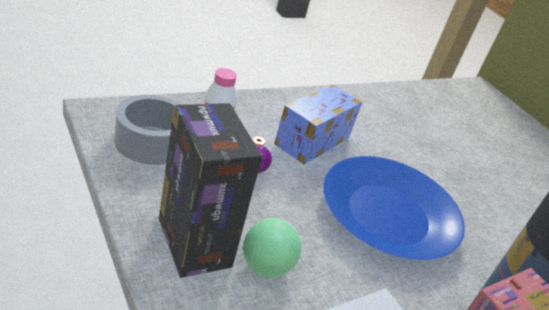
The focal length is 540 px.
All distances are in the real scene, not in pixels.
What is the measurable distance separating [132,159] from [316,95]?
292mm

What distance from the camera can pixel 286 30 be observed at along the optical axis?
2898 millimetres

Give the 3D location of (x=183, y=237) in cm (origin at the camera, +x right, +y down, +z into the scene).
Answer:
(-9.5, 8.6, 57.2)

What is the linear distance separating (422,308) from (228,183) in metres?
0.291

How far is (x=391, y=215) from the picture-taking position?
75.3 cm

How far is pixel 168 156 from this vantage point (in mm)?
596

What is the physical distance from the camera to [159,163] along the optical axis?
737mm

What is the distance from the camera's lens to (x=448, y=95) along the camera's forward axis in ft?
3.654

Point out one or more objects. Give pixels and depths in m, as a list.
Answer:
- plate [393,207]: 0.769 m
- box [207,186]: 0.522 m

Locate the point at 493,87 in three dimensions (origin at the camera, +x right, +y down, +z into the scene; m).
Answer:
(0.504, -0.155, 1.204)

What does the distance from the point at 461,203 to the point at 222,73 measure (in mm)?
415

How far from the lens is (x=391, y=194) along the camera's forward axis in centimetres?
79.4

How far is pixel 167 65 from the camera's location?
2321 millimetres

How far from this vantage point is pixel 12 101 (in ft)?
6.236
